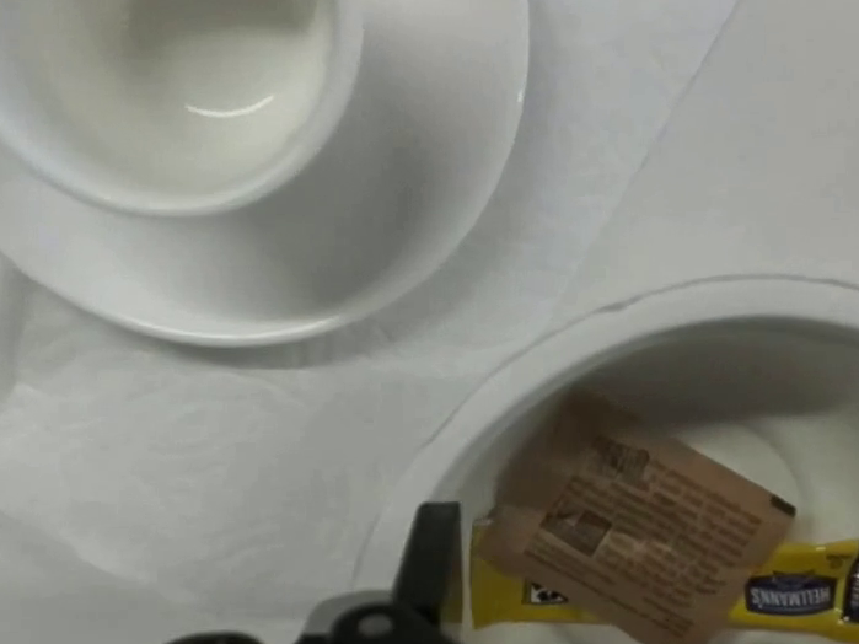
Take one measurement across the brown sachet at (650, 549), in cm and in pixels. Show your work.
Actual span ≈ 6.6 cm
Opposite edges: (505, 470), (740, 599)
Span in the image = sqrt((740 - 505)^2 + (599 - 470)^2) = 268 px
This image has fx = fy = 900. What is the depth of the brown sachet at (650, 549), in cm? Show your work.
Distance = focal length * actual span / span in the image = 900 * 6.6 / 268 = 22.2 cm
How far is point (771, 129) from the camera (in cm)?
20.3
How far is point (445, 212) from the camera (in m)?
0.191
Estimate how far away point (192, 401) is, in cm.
20.6
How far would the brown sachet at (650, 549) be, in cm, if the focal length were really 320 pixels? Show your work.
Distance = focal length * actual span / span in the image = 320 * 6.6 / 268 = 7.9 cm
